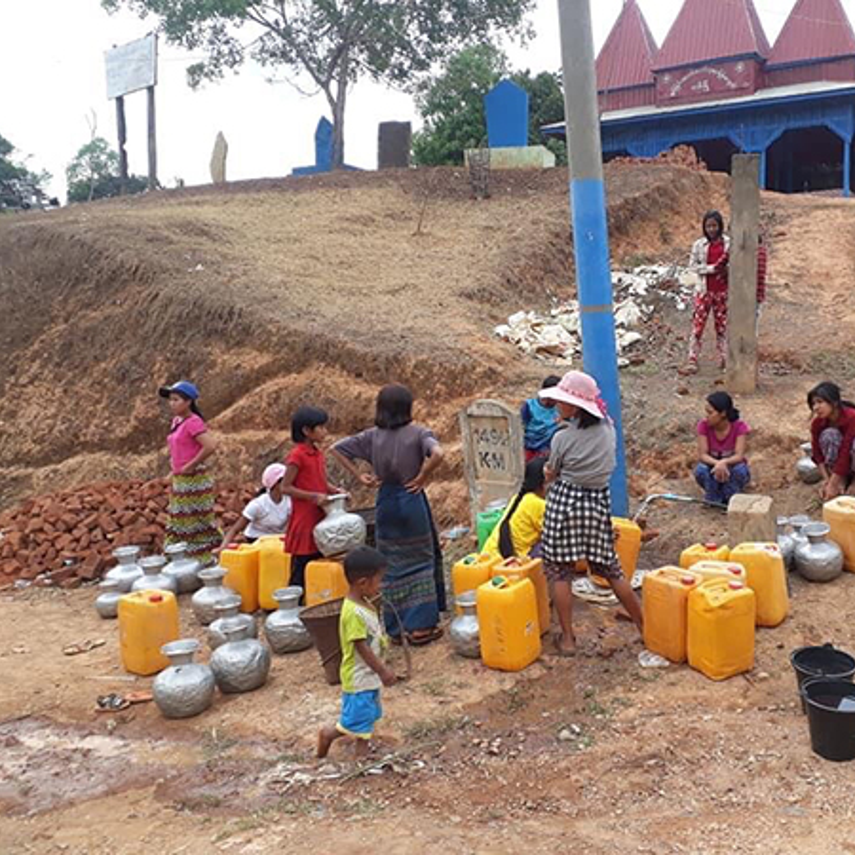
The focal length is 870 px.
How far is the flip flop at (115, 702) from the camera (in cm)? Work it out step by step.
Edge pixels: (95, 702), (130, 702)
True span: about 19.1 cm
Apparent span = 130 - 95 = 35 px
Depth = focal length * true span / apparent span = 870 * 19.1 / 35 = 474.8 cm
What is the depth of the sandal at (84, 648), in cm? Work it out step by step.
Edge pixels: (62, 652), (105, 642)
True span: about 29.6 cm
Apparent span = sqrt((105 - 62)^2 + (652 - 642)^2) = 44 px
Depth = focal length * true span / apparent span = 870 * 29.6 / 44 = 585.3 cm
